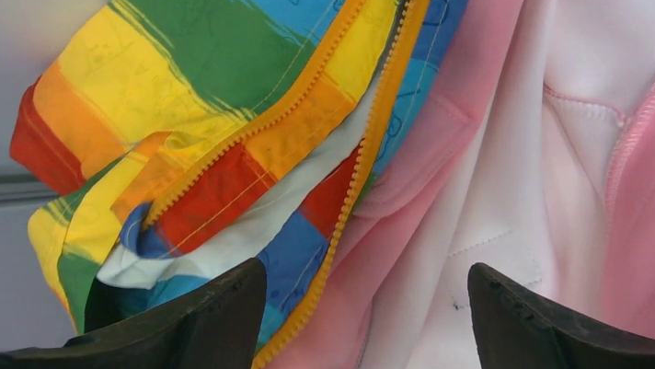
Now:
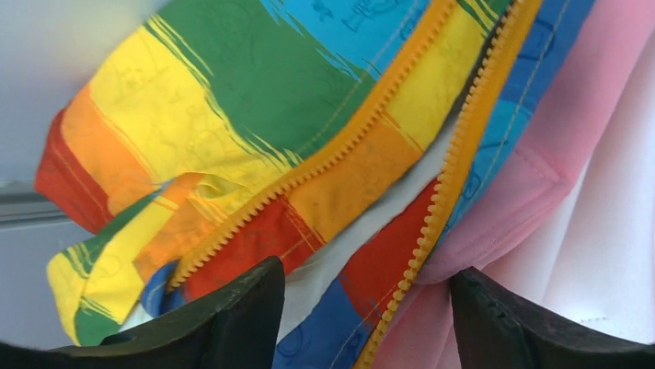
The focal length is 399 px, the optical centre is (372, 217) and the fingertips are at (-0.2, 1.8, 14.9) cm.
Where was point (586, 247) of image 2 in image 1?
[492, 173]
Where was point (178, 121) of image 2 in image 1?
[145, 89]
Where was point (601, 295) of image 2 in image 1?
[507, 213]
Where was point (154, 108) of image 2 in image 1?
[121, 79]
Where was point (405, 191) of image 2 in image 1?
[344, 135]
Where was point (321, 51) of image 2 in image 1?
[269, 22]
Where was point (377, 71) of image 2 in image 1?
[316, 37]
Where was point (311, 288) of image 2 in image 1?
[270, 221]
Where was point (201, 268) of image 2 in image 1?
[172, 207]
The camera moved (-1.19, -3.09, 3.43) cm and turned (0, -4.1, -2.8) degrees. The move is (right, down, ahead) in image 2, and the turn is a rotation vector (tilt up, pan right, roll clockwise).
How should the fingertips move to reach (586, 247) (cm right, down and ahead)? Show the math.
In image 1: (492, 173)
Lens distortion: small
Without the rotation = (492, 173) rotated by (0, 4.1, 2.8) degrees = (526, 179)
Disparity in y = 179 - 247 = -68 px
Pixels from centre = 179 - 217 = -38 px
Depth = (focal length * move down - pixels from centre * move ahead) / disparity = (399 * (-3.09) - (-38) * 3.43) / (-68) = (-1232.91 - (-130.34)) / (-68) = -1102.57 / (-68) = 16.2 cm
Right of the camera = (x - centre x) * depth / focal length = (586 - 372) * 16.2 / 399 = 8.7 cm
Down from the camera = (y - centre y) * depth / focal length = (247 - 217) * 16.2 / 399 = 1.2 cm
From the fingertips = (right, down, depth) - fingertips = (8.7, 1.2, 16.2) - (-0.2, 1.8, 14.9) = (8.9, -0.6, 1.3) cm
Between the fingers? no
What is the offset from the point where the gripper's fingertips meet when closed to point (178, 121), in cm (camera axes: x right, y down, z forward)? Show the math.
In image 1: (145, 89)
Lens distortion: small
Without the rotation = (145, 89) rotated by (0, 4.1, 2.8) degrees = (188, 84)
Disparity in y = 84 - 121 = -37 px
Pixels from centre = 84 - 217 = -133 px
Depth = (focal length * move down - pixels from centre * move ahead) / disparity = (399 * (-3.09) - (-133) * 3.43) / (-37) = (-1232.91 - (-456.19)) / (-37) = -776.72 / (-37) = 21.0 cm
Right of the camera = (x - centre x) * depth / focal length = (178 - 372) * 21.0 / 399 = -10.2 cm
Down from the camera = (y - centre y) * depth / focal length = (121 - 217) * 21.0 / 399 = -5.1 cm
From the fingertips = (right, down, depth) - fingertips = (-10.2, -5.1, 21.0) - (-0.2, 1.8, 14.9) = (-10.0, -6.9, 6.1) cm
Between the fingers? no
